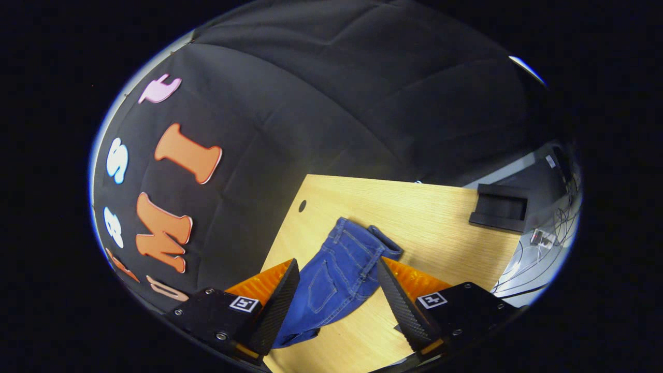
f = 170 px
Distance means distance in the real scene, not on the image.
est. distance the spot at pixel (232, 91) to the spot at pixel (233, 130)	0.22 meters
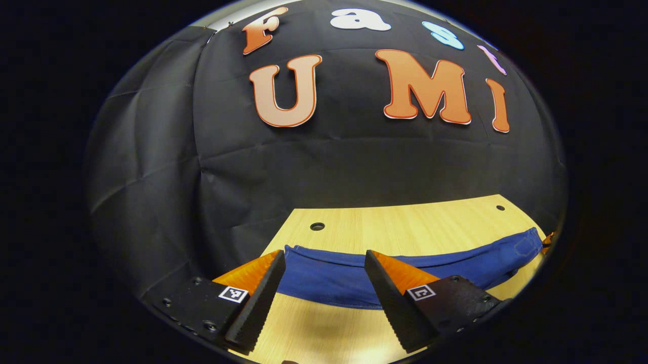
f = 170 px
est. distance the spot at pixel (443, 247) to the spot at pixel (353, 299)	0.33 meters
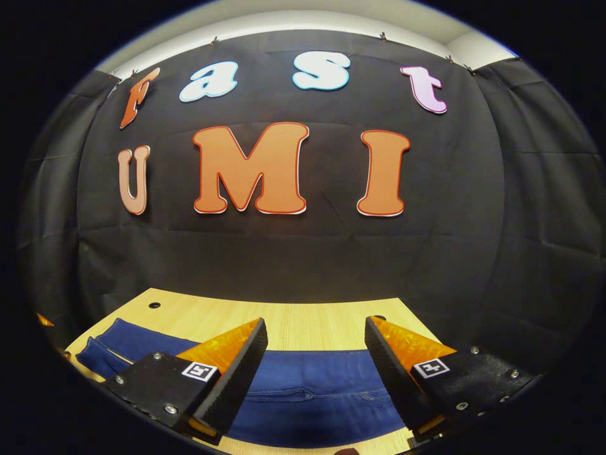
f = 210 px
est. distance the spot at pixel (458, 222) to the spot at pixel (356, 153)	0.44 meters
